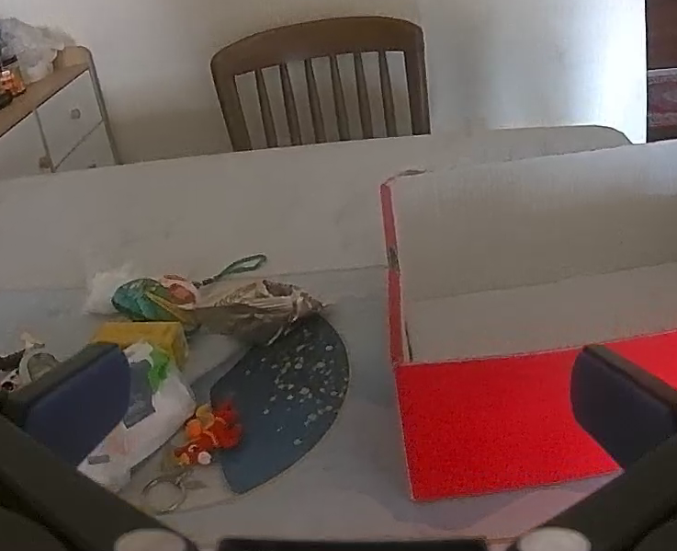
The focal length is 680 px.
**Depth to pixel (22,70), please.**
Roughly 1.326 m.

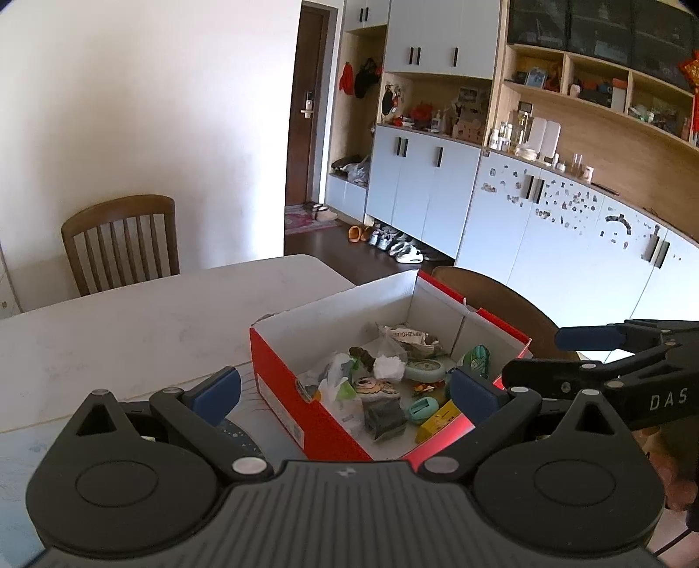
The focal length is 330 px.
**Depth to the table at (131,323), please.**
Roughly 0.464 m.

